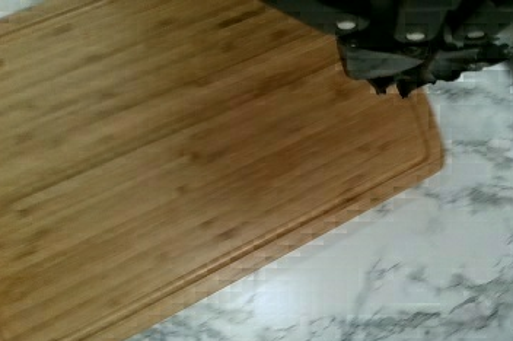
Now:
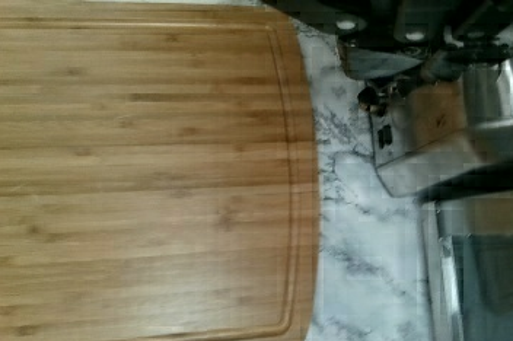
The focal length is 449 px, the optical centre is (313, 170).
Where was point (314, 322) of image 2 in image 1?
[442, 150]
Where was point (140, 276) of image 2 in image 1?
[295, 159]
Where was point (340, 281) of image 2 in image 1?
[447, 112]
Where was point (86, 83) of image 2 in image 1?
[180, 28]
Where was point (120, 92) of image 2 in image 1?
[209, 25]
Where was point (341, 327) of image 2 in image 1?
[465, 145]
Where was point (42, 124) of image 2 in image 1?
[162, 73]
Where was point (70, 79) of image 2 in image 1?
[165, 29]
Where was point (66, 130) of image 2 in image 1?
[182, 70]
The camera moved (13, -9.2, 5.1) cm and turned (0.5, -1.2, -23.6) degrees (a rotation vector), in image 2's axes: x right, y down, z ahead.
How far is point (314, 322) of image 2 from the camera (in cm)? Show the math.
Same point in image 1: (442, 150)
Lens distortion: small
With the camera's turn undone = (442, 150) rotated by (-0.5, 1.2, 23.6) degrees = (448, 209)
Disparity in x = 448 - 314 = 134 px
Pixels from centre = 448 - 313 = 135 px
Depth = (focal length * move right - pixels from centre * move ahead) / disparity = (449 * 13 - 135 * 5.1) / 134 = (5837 - 688.5) / 134 = 5148.5 / 134 = 38.4 cm
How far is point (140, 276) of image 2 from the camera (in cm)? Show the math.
Same point in image 1: (295, 159)
Lens distortion: small
With the camera's turn undone = (295, 159) rotated by (-0.5, 1.2, 23.6) degrees = (309, 158)
Disparity in x = 309 - 140 = 169 px
Pixels from centre = 309 - 313 = -4 px
Depth = (focal length * move right - pixels from centre * move ahead) / disparity = (449 * 13 - (-4) * 5.1) / 169 = (5837 - (-20.4)) / 169 = 5857.4 / 169 = 34.7 cm
